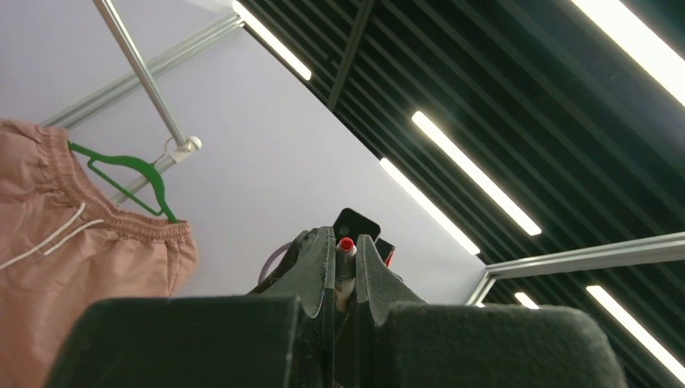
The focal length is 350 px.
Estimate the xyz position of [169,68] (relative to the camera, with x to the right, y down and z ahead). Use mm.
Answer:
(-475, -342, 915)

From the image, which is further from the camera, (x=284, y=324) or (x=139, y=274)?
(x=139, y=274)

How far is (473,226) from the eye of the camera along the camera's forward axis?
347.6 cm

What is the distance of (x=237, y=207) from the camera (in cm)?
85.0

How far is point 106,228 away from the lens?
0.61 metres

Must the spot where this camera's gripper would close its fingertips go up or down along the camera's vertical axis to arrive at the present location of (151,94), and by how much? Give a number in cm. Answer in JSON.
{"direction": "up", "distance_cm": 18.3}

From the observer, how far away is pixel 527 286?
11.551ft

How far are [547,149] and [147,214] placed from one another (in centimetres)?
240.1

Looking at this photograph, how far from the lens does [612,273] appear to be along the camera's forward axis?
8.851 feet

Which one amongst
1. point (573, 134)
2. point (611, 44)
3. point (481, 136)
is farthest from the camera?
point (481, 136)

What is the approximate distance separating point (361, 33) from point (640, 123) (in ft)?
6.27

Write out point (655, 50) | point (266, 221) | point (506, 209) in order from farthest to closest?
point (506, 209) → point (655, 50) → point (266, 221)

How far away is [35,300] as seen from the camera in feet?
1.81

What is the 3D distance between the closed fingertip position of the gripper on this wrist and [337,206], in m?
0.76

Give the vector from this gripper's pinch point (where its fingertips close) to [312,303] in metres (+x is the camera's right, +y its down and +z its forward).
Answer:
(-0.007, 0.004, -0.076)

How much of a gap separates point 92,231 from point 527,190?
2783 mm

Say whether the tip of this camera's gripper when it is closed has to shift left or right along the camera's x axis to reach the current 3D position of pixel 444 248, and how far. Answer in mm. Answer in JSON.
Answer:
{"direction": "right", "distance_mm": 264}

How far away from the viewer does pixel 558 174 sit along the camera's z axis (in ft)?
8.05

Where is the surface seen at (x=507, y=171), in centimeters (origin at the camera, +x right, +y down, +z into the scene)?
(123.7, -20.2, 270.4)

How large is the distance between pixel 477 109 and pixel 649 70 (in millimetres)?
1022

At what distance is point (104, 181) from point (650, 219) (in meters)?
2.75

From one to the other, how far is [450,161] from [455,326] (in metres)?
3.20

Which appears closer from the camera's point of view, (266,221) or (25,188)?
(25,188)

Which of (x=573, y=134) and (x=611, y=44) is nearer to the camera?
(x=611, y=44)

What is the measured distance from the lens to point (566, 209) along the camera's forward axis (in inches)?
100.44

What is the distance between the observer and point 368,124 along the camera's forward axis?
357.1 cm

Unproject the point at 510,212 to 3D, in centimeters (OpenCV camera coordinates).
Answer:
(137.1, 12.3, 295.2)
